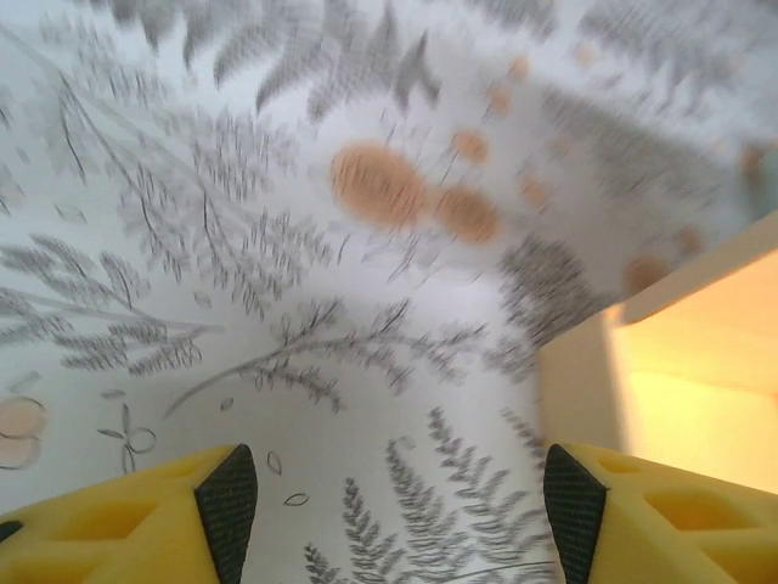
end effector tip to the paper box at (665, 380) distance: 0.166 meters
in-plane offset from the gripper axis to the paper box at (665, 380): right 0.119 meters, down 0.054 meters
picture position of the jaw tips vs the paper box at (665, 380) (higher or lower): lower
